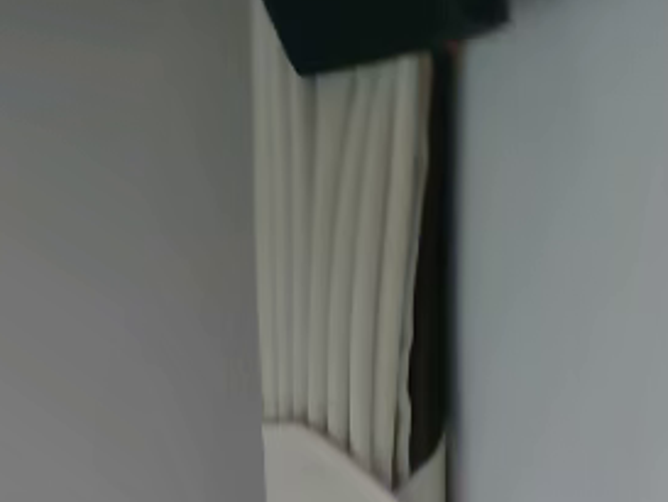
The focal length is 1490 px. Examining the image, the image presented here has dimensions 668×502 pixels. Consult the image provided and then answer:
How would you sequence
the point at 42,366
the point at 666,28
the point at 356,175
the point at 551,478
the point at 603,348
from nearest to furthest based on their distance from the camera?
the point at 666,28 → the point at 603,348 → the point at 551,478 → the point at 356,175 → the point at 42,366

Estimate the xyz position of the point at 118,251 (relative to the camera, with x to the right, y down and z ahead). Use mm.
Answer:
(-207, 0, 1445)

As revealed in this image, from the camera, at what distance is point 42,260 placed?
143.1 cm

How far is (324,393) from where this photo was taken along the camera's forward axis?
50.14 inches

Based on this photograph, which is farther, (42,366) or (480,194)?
(42,366)

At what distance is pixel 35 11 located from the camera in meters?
1.431

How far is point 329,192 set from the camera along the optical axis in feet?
4.209

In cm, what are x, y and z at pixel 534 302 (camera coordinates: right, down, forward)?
(13.5, 3.4, 101.5)

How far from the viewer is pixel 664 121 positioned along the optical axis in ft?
2.661

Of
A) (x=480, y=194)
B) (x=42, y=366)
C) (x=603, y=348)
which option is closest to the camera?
(x=603, y=348)

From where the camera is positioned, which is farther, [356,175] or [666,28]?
[356,175]

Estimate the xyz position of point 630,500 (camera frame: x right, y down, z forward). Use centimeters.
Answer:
(17.0, 14.3, 88.0)

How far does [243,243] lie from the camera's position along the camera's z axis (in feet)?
4.812

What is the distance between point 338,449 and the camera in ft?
4.118

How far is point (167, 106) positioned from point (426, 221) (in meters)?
0.365

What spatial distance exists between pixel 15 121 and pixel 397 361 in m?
0.468

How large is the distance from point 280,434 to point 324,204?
0.666 feet

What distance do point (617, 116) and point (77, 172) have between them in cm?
70.2

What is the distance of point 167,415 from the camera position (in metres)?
1.451

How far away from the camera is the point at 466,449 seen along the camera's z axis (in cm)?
117.6

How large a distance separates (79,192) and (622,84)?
2.333 ft

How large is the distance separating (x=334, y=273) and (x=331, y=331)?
0.050 meters

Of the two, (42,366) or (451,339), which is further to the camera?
(42,366)
